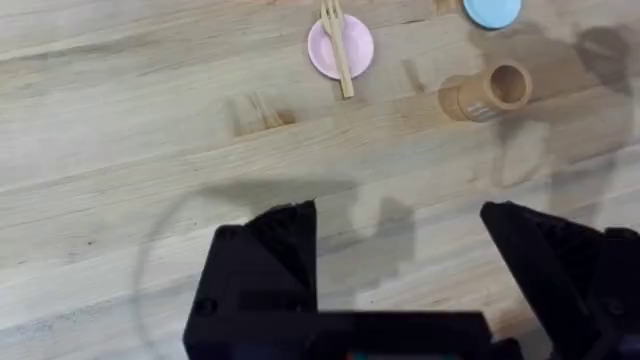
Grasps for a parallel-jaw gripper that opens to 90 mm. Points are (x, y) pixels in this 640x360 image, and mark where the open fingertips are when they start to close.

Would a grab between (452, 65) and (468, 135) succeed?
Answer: No

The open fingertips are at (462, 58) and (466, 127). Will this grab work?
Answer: No

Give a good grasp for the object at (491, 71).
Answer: [[477, 64], [506, 122]]

